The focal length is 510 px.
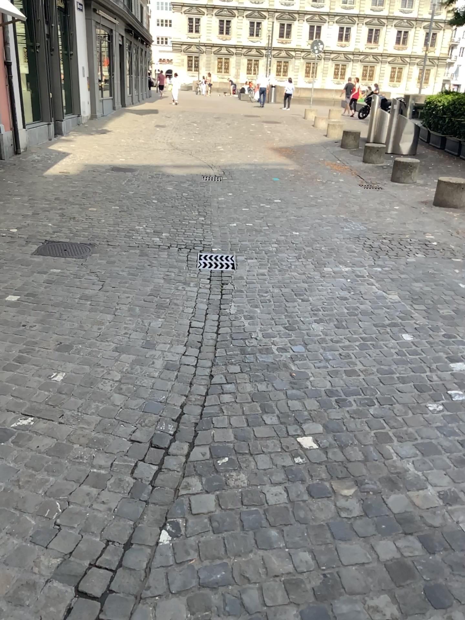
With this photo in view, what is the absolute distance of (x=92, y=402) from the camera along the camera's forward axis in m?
2.68

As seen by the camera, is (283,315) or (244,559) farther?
(283,315)

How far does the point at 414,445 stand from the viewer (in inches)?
95.7

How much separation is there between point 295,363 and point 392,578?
5.05ft

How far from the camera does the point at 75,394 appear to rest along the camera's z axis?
2.72 m

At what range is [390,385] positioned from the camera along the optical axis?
2.94 m

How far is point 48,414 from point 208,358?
3.41 ft

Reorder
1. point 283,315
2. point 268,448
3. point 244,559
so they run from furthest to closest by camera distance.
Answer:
1. point 283,315
2. point 268,448
3. point 244,559

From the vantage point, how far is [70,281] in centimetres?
422

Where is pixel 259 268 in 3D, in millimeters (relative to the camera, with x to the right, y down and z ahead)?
(257, -320, 4789)

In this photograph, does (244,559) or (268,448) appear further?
(268,448)

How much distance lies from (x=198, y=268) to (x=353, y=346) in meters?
1.85

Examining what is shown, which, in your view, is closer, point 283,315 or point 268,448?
point 268,448

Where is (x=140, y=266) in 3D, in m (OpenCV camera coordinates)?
(-0.83, -0.33, 4.68)

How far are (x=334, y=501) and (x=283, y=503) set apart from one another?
21 centimetres

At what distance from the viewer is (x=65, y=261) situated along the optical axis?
4.66 meters

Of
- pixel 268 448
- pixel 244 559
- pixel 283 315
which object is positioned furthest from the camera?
pixel 283 315

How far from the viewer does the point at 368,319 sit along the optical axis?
3.78 meters

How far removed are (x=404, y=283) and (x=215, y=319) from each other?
71.9 inches

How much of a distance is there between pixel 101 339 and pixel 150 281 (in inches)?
44.6

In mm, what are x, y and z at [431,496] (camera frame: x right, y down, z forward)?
(826, 800, 2131)

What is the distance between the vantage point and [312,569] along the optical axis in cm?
180

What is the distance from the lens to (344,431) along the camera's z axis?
2539 millimetres
